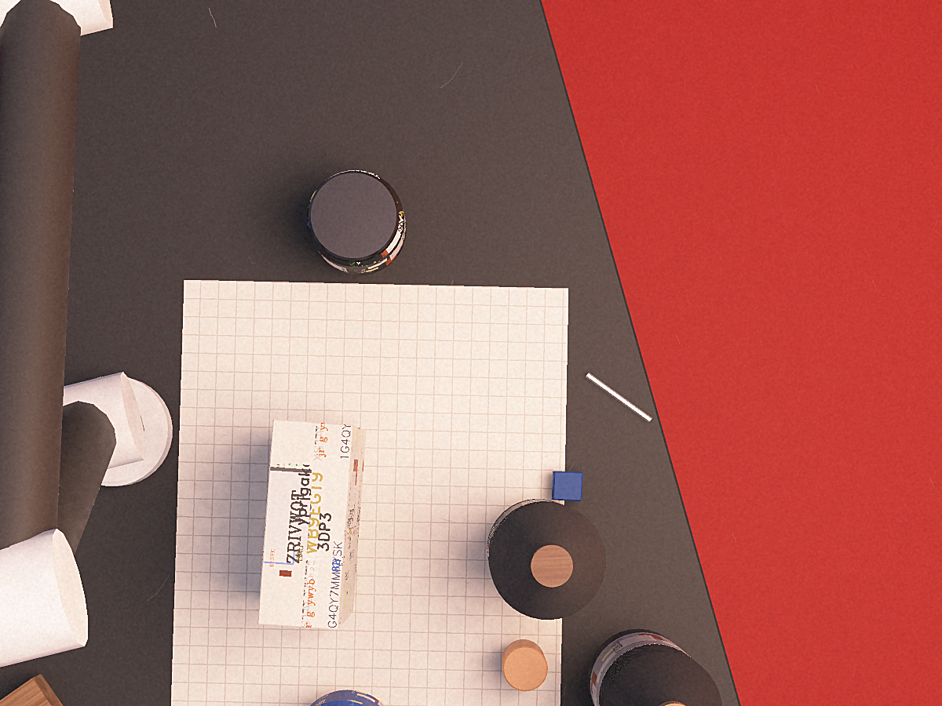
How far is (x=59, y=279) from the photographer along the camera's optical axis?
128.5 cm

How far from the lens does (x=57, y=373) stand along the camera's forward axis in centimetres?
126.3

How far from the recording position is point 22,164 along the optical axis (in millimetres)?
1302

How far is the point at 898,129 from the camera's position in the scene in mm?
2734

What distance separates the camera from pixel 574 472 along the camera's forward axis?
1.737 m

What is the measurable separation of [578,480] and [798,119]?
1.139 m

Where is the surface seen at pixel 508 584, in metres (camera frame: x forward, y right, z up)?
(1.506, 0.028, -0.172)

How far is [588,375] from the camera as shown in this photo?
176.3cm

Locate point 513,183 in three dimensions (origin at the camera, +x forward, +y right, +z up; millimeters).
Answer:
(1777, 38, 148)

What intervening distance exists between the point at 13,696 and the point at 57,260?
565 mm

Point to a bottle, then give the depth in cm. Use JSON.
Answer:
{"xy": [545, 558], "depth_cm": 144.8}

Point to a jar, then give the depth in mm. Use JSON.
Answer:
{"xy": [356, 222], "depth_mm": 1675}

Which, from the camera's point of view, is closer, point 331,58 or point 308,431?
point 308,431

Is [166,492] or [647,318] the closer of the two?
[166,492]

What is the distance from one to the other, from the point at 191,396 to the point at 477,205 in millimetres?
300

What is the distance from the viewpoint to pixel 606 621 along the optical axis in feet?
5.757

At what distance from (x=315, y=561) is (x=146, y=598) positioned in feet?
0.872

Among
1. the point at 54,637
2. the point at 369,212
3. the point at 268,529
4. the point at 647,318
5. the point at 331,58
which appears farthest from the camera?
the point at 647,318

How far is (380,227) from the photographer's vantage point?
5.496ft
